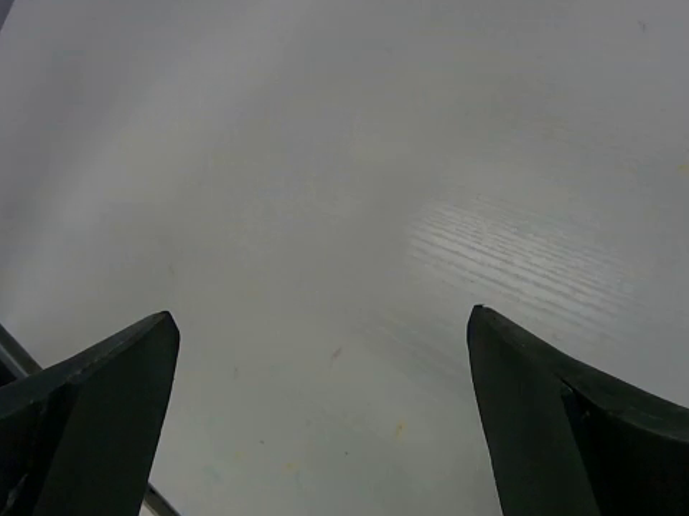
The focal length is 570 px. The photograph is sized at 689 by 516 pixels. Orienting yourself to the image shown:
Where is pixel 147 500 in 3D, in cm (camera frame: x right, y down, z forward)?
(-12.8, 15.8, 36.7)

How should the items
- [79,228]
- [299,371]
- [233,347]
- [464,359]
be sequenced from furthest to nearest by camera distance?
[79,228] > [233,347] > [299,371] > [464,359]

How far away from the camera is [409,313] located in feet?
0.98

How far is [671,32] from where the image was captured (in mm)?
260

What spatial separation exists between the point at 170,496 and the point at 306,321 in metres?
0.14

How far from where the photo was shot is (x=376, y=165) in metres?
0.33

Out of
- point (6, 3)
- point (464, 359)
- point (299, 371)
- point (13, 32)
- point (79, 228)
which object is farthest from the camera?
point (6, 3)

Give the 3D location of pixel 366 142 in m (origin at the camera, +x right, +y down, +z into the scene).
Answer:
(0.013, -0.069, 0.336)

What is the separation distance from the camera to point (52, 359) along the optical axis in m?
0.45

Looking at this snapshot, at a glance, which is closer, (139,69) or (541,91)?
(541,91)

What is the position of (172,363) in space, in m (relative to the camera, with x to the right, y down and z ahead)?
(-0.043, 0.027, 0.144)

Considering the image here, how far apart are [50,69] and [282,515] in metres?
0.49

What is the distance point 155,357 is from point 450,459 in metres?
0.18

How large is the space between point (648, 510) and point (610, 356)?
0.649 ft

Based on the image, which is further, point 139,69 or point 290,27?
point 139,69

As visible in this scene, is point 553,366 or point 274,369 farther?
point 274,369

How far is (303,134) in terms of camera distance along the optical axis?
36.4cm

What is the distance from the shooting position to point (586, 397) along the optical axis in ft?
0.28

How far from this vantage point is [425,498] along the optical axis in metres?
0.27

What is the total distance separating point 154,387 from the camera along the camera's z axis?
131mm

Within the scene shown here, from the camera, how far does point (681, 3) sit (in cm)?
26.0

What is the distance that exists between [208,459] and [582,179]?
0.26 m

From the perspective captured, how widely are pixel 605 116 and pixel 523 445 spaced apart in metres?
0.21
